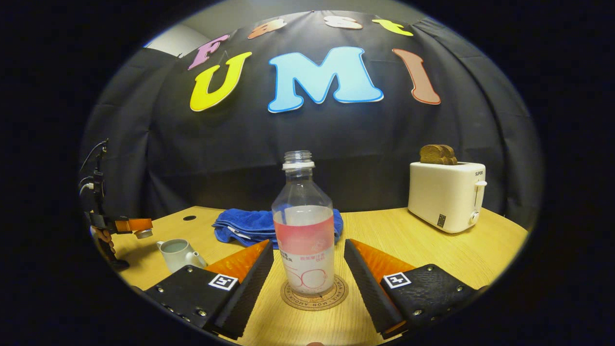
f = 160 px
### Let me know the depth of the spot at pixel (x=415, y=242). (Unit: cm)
22.7

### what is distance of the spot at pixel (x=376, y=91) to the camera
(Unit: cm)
39.0

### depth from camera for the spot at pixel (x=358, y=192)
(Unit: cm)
44.5

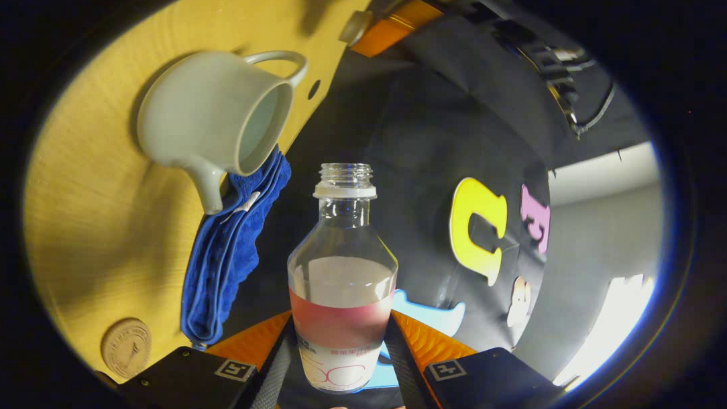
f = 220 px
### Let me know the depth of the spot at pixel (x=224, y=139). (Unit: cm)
6.9

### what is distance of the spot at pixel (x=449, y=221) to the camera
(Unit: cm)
57.8

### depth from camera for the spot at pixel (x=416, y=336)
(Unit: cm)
9.2

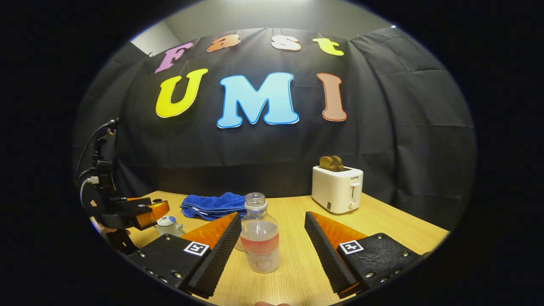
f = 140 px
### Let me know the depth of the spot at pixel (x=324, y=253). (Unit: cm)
7.4

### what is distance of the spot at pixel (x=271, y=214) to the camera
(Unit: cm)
44.8

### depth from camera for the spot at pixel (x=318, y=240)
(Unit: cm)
9.2

